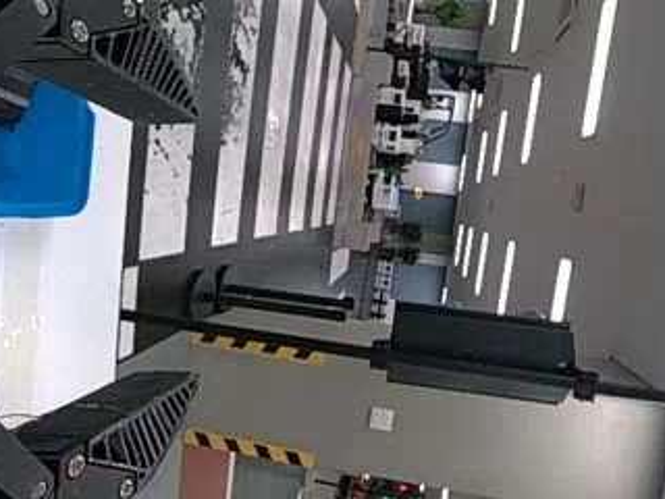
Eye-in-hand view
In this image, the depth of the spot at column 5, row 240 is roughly 0.5 m.
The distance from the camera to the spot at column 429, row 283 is 13.0 m.
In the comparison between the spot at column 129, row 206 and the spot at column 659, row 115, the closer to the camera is the spot at column 129, row 206.
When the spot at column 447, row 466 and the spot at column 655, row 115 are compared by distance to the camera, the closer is the spot at column 447, row 466.
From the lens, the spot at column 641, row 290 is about 2.8 m away.
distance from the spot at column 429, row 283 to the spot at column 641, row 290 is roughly 10.3 m
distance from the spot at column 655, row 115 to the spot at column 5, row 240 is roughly 3.6 m
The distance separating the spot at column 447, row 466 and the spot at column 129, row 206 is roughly 2.1 m.
